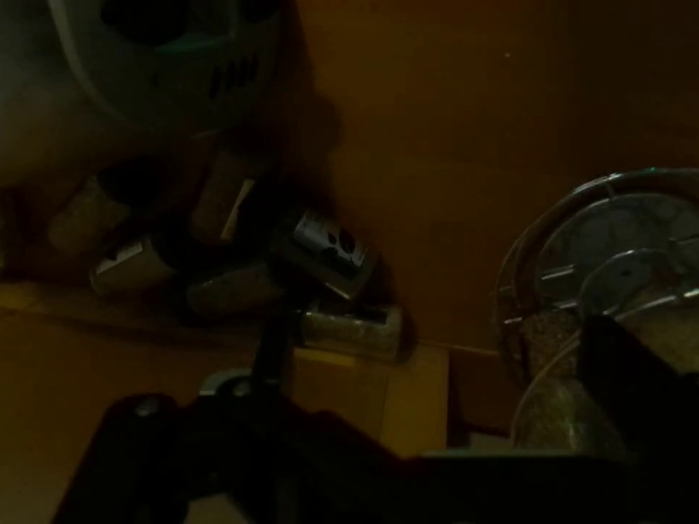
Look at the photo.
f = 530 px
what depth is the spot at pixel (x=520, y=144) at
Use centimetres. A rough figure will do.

35 centimetres.

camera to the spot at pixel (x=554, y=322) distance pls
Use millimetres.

368 millimetres.

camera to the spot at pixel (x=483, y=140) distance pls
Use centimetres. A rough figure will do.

35 centimetres.

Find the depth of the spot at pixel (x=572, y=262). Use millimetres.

371 millimetres.

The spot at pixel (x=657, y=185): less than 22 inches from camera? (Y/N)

Y.

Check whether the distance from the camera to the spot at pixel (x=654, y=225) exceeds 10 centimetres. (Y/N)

Y.

